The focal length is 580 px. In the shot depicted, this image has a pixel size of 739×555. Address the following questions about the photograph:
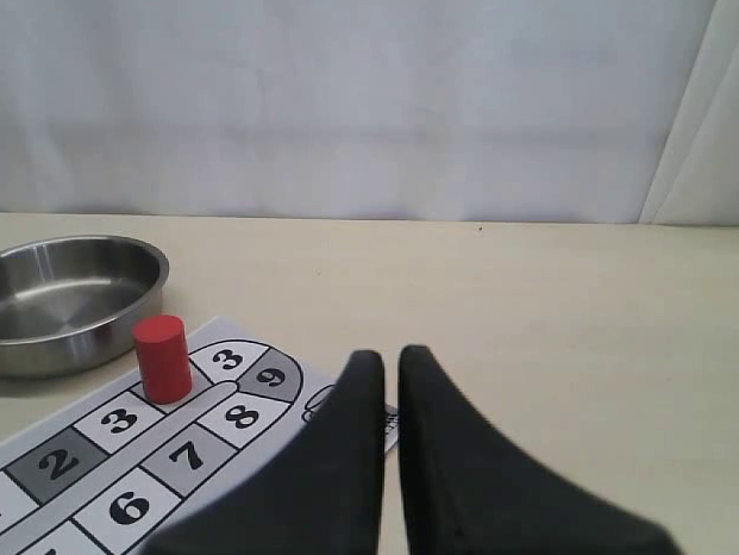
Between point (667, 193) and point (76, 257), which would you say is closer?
point (76, 257)

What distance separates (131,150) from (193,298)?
0.805ft

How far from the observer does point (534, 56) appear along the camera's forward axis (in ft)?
2.08

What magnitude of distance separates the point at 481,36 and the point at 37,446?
550 mm

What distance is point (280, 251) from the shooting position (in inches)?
25.59

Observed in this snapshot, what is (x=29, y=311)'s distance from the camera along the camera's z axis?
0.52 meters

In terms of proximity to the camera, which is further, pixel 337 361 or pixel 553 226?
pixel 553 226

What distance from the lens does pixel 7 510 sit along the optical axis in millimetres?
350

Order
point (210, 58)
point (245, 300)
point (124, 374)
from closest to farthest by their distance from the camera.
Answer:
point (124, 374), point (245, 300), point (210, 58)

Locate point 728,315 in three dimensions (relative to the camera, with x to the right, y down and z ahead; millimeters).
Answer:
(337, 35, 558)

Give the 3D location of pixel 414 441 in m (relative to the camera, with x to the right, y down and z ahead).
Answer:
(0.007, 0.025, 0.092)

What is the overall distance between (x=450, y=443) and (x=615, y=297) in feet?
1.81

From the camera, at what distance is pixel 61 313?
1.719 ft

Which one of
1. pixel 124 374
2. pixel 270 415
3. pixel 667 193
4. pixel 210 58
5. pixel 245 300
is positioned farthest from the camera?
pixel 667 193

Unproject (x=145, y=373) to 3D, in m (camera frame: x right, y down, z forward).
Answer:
(-0.158, 0.067, 0.419)

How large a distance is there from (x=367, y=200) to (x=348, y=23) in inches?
8.20

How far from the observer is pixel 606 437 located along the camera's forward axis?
0.41 meters

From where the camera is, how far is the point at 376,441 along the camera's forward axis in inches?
3.35

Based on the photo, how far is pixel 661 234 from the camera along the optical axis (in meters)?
0.72

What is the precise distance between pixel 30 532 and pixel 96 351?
0.470 ft

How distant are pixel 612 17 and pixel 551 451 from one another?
0.46 m

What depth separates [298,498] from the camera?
0.217 ft

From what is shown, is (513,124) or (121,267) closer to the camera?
(121,267)
